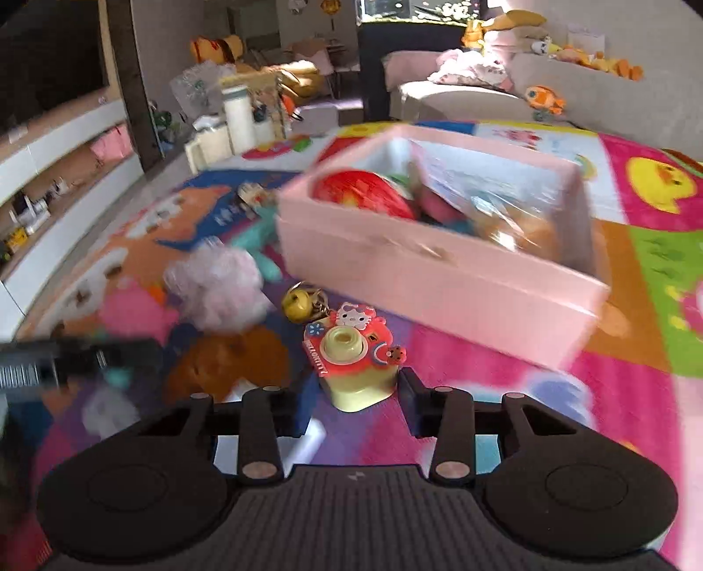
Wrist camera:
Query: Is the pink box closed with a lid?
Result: No, it's open.
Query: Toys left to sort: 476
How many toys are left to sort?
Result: There are 476 toys left to sort.
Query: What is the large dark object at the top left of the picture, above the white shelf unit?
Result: It looks like a television screen.
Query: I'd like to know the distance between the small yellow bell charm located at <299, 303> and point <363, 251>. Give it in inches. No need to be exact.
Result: I'd say 2 in.
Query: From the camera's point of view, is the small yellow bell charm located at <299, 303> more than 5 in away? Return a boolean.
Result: true
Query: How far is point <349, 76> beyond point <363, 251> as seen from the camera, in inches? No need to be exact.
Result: By about 126 in.
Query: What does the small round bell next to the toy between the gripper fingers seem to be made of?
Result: It seems to be made of shiny gold-coloured metal.
